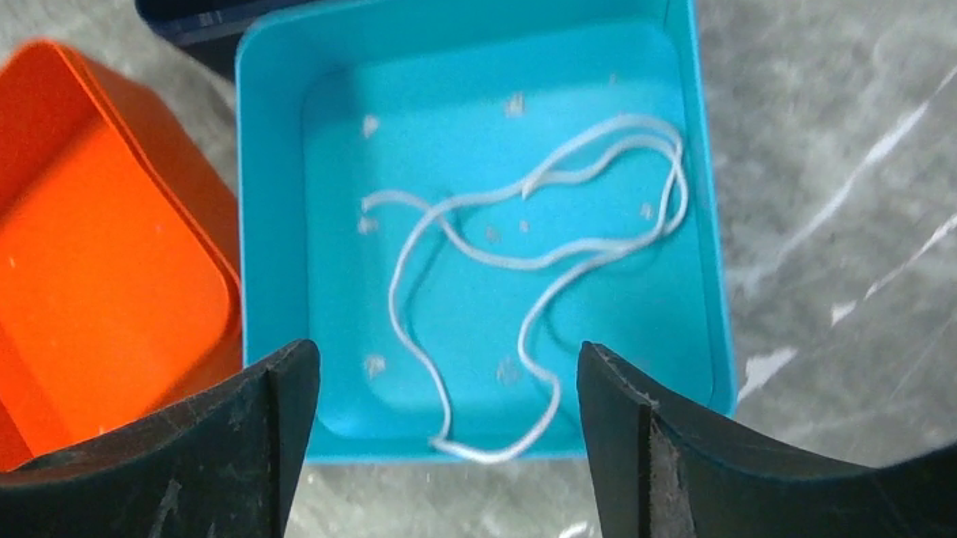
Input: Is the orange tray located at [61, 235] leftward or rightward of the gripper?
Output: Left!
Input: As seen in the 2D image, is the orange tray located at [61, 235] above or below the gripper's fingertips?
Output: The orange tray located at [61, 235] appears above the gripper's fingertips in the 2D image.
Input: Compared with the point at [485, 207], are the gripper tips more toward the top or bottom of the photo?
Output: The gripper tips are nearer the bottom of the photo than the point at [485, 207].
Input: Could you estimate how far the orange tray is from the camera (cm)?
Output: It's about 33.3 centimeters away.
